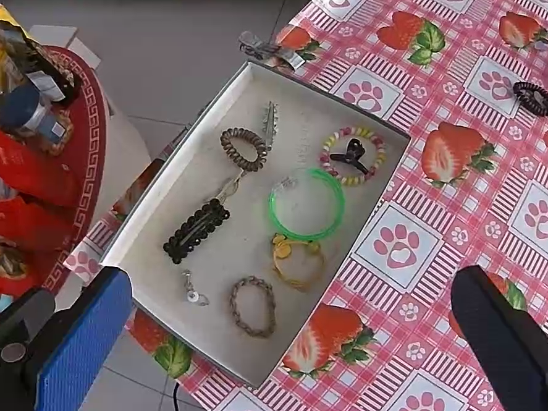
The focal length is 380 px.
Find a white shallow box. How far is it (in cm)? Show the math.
Position in the image: (236, 249)
Edges: (170, 157), (338, 267)
Size in the image = √((338 − 170)² + (267 − 157)²) = 201 px
Physical size ≈ 21.4 cm
Depth = focal length × physical size ÷ size in the image = 380 × 21.4 ÷ 201 = 40.5 cm
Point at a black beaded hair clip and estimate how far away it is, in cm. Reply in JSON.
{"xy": [212, 213], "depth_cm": 39.1}
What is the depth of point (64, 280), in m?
0.590
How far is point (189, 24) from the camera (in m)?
1.229
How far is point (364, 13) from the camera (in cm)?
49.6
